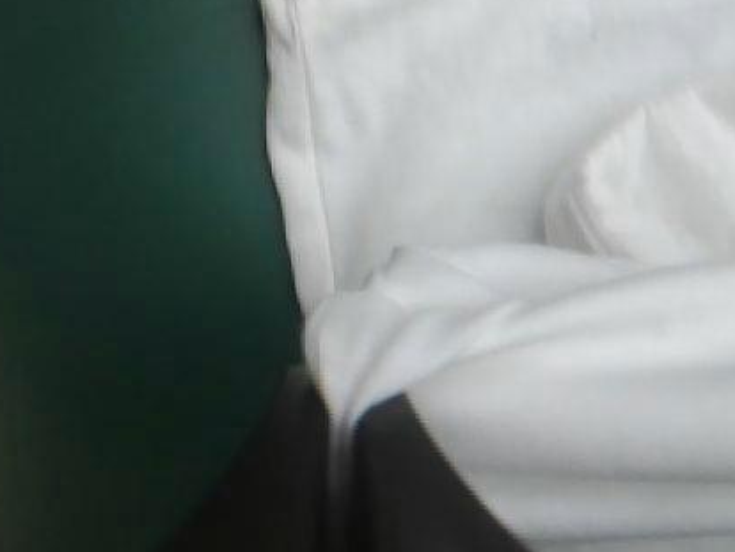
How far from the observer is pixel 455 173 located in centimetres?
21.8

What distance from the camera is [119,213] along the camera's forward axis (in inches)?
8.54

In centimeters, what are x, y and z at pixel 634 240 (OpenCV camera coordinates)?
(6.2, -0.9, 20.8)

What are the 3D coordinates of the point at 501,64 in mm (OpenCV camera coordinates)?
(34, -54, 220)

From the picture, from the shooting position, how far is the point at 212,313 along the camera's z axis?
220mm

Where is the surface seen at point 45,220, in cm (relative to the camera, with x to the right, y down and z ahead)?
(-8.0, -1.4, 21.6)

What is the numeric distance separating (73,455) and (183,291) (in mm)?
47

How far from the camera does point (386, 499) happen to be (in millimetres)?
86

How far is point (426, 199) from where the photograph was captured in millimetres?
217

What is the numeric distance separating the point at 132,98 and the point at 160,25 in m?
0.020

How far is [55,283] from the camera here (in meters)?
0.216

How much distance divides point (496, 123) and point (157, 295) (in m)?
0.095

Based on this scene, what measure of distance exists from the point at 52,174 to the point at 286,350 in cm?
7.3

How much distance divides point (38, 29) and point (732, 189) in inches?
6.85

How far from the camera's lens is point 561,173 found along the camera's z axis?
0.717 feet

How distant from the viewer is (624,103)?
224mm

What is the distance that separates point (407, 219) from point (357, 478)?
0.125 meters

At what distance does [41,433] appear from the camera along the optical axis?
0.216 meters
